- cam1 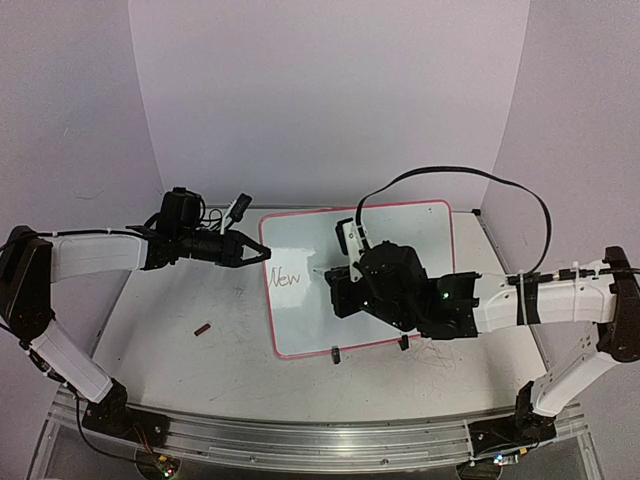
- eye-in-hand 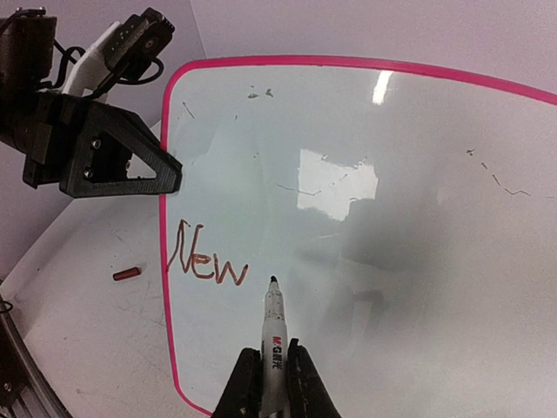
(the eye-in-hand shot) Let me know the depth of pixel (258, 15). 59.3 centimeters
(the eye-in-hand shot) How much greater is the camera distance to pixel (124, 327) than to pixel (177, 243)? 13.9 centimeters
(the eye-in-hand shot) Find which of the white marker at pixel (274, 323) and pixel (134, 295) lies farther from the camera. Pixel (134, 295)
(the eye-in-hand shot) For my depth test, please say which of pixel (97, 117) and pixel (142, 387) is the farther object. Pixel (142, 387)
